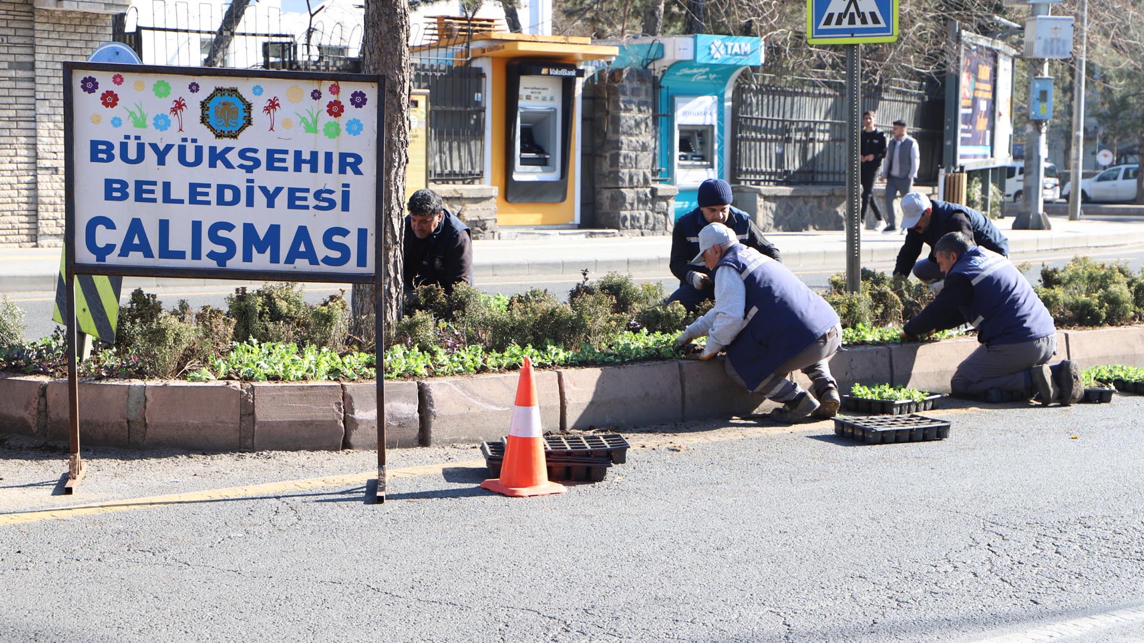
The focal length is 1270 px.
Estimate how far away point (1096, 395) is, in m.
7.918
